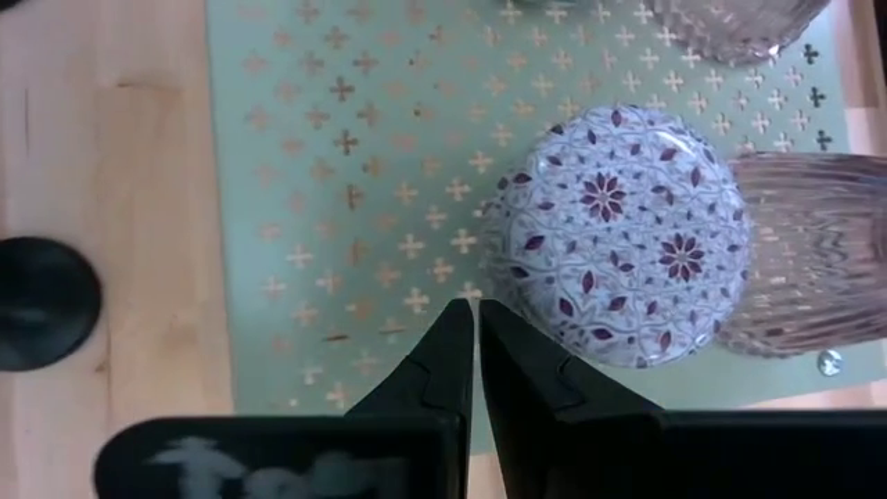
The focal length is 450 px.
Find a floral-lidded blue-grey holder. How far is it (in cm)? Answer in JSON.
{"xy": [618, 237], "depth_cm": 10.1}
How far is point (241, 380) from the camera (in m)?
0.12
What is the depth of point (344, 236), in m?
0.13
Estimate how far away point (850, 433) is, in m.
0.03
